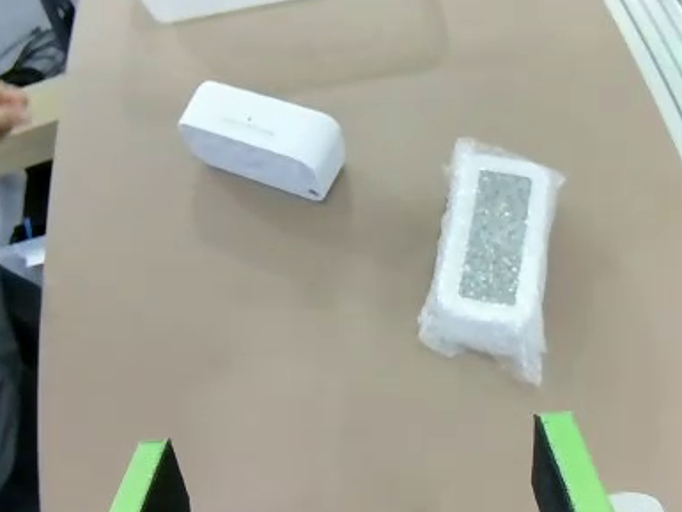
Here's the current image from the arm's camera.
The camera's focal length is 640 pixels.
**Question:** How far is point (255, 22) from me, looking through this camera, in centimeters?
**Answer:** 65.7 cm

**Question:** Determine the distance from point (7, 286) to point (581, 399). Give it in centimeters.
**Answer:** 68.5 cm

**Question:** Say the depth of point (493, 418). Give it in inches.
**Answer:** 18.1 in

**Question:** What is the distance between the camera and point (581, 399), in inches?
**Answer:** 18.0 in

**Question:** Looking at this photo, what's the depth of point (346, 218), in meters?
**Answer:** 0.544 m

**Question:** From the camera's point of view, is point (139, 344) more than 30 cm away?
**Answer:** yes

